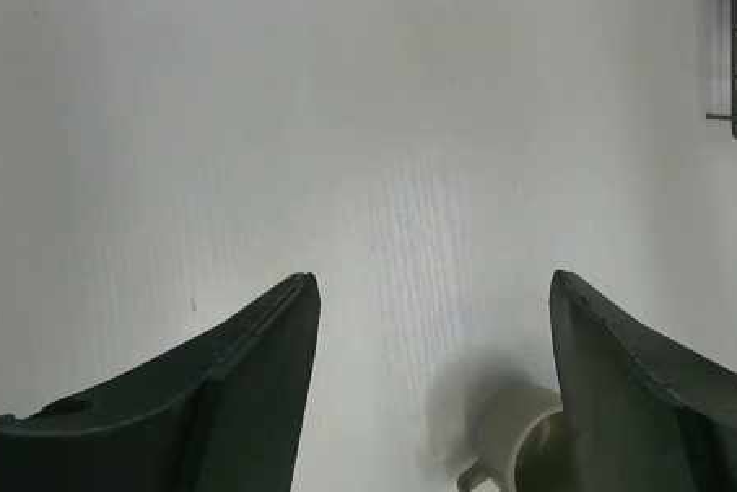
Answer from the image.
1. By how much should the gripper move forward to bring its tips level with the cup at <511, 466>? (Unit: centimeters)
About 2.8cm
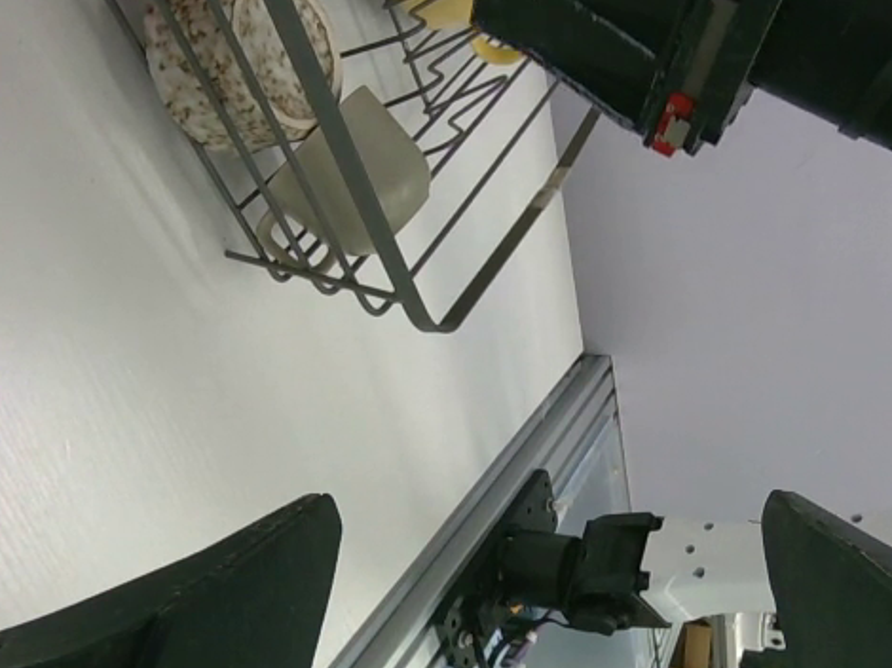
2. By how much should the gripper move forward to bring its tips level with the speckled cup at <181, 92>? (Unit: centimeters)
About 19.9cm
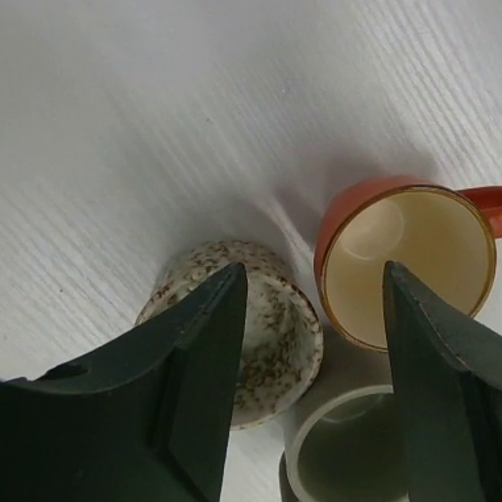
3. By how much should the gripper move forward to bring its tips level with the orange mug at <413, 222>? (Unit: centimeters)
About 5.1cm
